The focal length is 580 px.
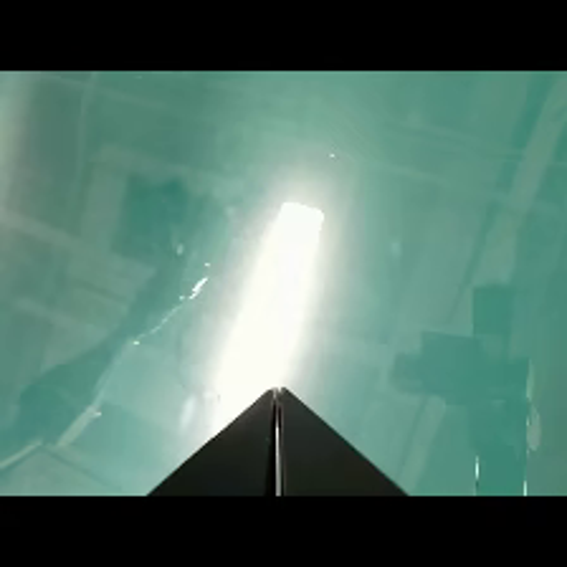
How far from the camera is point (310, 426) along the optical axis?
0.137 meters

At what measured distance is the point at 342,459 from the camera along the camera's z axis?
0.388ft

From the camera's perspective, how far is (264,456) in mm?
130

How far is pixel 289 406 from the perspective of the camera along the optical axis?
152 mm

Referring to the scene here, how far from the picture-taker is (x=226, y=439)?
131 mm

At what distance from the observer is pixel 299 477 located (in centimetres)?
11.5

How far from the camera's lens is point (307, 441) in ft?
0.420
